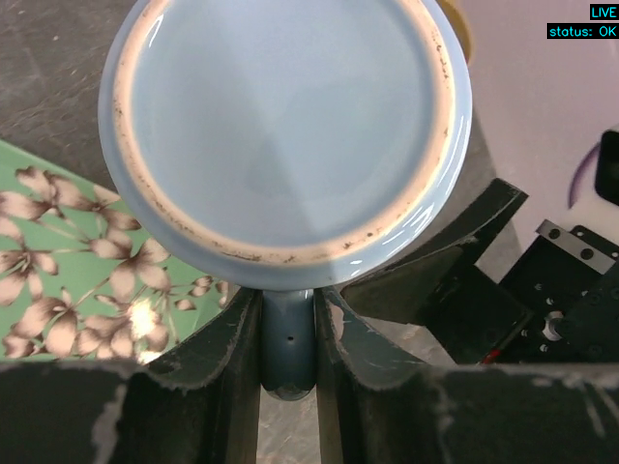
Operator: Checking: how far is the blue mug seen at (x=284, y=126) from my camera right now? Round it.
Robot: Approx. 0.10 m
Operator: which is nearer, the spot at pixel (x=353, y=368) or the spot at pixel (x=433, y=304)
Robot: The spot at pixel (x=353, y=368)
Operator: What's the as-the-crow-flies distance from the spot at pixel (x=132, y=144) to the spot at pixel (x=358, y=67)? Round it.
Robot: Approx. 0.06 m
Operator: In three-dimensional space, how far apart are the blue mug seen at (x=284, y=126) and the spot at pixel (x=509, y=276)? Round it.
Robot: Approx. 0.19 m
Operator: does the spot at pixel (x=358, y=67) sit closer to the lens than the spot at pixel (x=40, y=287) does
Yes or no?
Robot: Yes
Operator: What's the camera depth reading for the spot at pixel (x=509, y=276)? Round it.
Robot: Approx. 0.24 m
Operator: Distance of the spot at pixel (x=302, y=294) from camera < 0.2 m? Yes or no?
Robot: Yes
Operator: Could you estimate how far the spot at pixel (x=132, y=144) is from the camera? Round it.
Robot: Approx. 0.10 m
